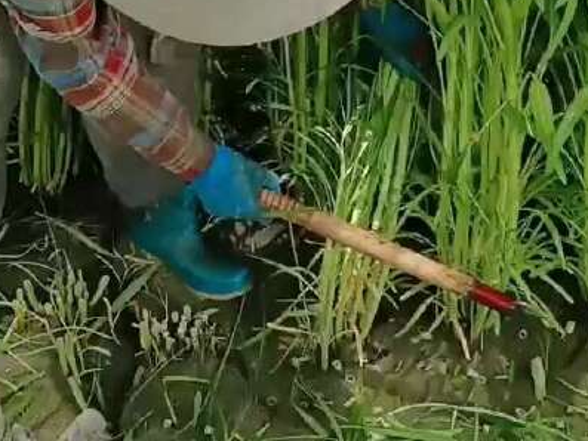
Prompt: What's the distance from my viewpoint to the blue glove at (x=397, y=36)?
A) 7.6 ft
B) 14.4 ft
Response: A) 7.6 ft

